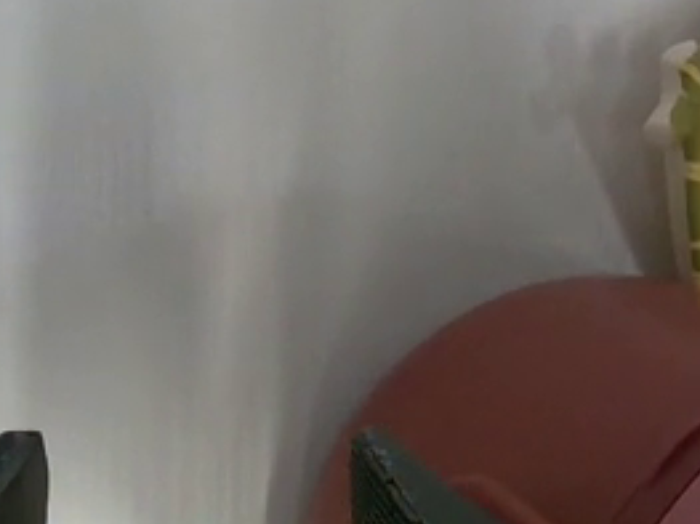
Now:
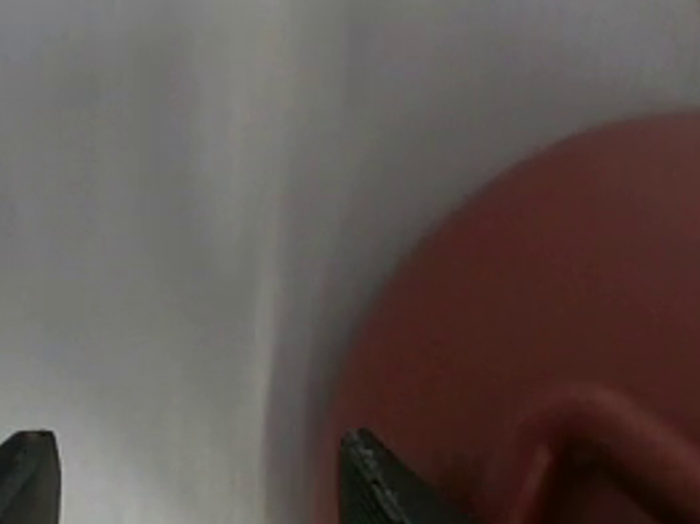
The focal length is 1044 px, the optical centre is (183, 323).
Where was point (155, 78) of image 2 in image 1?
[164, 237]
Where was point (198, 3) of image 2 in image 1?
[197, 183]
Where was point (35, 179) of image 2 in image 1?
[71, 311]
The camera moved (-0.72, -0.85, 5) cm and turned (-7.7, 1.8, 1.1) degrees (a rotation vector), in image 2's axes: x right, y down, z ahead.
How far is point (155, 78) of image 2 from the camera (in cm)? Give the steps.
Same point in image 1: (164, 237)
Lens distortion: small
Corrected for the turn = (164, 237) rotated by (7.7, -1.8, -1.1) degrees = (127, 94)
Parallax in x = 127 - 155 = -28 px
Pixels from centre = 127 - 183 = -56 px
Depth = (focal length * move right - pixels from centre * move ahead) / parallax = (1044 * (-0.72) - (-56) * 5) / (-28) = (-751.68 - (-280)) / (-28) = -471.68 / (-28) = 16.8 cm
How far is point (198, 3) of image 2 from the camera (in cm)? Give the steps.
Same point in image 1: (197, 183)
Lens distortion: small
Corrected for the turn = (197, 183) rotated by (7.7, -1.8, -1.1) degrees = (160, 37)
Parallax in x = 160 - 198 = -38 px
Pixels from centre = 160 - 183 = -23 px
Depth = (focal length * move right - pixels from centre * move ahead) / parallax = (1044 * (-0.72) - (-23) * 5) / (-38) = (-751.68 - (-115)) / (-38) = -636.68 / (-38) = 16.8 cm
